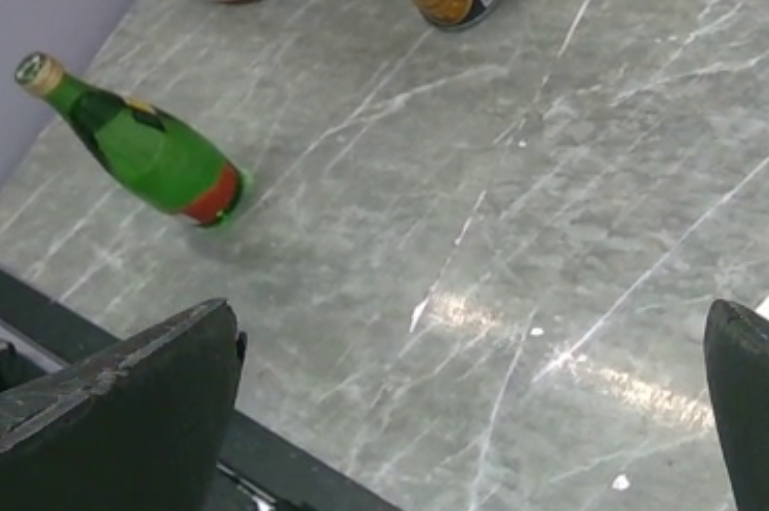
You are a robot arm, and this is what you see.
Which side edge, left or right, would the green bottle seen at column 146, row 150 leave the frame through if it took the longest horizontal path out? right
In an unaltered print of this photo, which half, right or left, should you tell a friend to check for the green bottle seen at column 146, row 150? left
